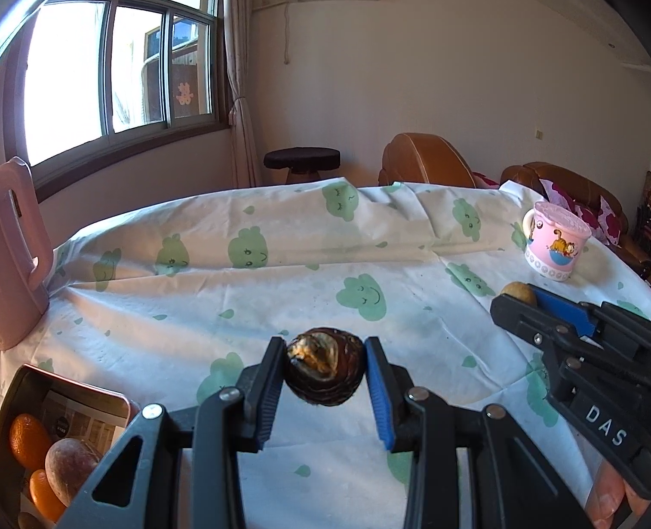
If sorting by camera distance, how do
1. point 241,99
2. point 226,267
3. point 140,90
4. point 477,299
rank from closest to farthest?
point 477,299 < point 226,267 < point 140,90 < point 241,99

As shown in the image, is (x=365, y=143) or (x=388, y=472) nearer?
(x=388, y=472)

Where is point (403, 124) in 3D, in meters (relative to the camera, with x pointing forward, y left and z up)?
(2.018, -0.685, 1.243)

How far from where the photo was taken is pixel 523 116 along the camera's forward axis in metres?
1.690

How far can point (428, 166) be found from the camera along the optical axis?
1107 millimetres

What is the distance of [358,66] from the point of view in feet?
5.865

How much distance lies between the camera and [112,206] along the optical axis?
93.0cm

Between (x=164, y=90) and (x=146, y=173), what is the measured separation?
24.31 inches

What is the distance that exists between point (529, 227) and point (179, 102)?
6.688 feet

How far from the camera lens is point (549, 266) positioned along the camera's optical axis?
261mm

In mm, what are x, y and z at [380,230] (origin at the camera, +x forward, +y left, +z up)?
(295, -63, 39)

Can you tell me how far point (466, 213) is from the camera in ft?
1.051

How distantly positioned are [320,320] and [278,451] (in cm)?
11.4

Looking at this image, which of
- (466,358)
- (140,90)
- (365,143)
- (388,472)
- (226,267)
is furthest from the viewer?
(365,143)

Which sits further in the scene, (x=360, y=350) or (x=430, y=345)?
(x=430, y=345)

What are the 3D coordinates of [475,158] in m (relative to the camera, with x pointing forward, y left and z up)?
(2.044, -1.405, 1.015)

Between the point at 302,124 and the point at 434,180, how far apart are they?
5.060ft

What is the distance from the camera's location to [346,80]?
73.84 inches

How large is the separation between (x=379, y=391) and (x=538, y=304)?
0.382ft

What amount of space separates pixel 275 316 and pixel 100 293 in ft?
0.702

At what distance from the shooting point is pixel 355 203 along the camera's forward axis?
30.9 centimetres

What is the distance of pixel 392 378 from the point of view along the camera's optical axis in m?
0.085

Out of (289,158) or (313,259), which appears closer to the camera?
(313,259)
